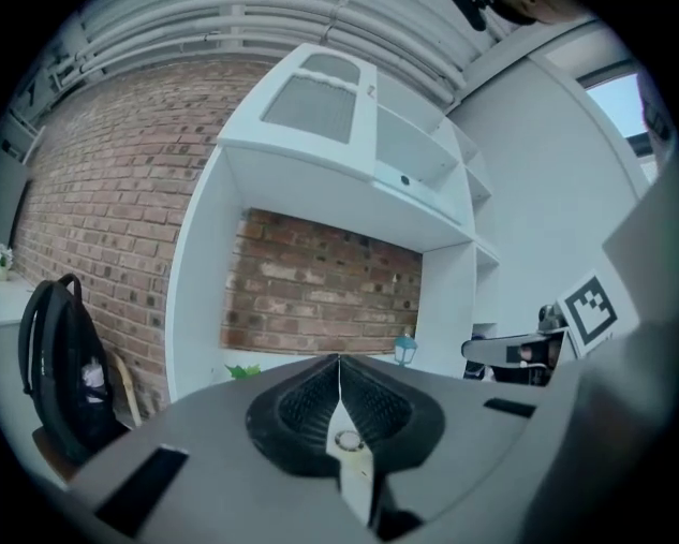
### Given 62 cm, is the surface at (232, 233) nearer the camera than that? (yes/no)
yes

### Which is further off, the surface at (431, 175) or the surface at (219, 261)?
the surface at (431, 175)

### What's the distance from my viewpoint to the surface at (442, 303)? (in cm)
around 53.5 cm

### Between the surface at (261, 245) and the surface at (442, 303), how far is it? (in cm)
around 68.0 cm

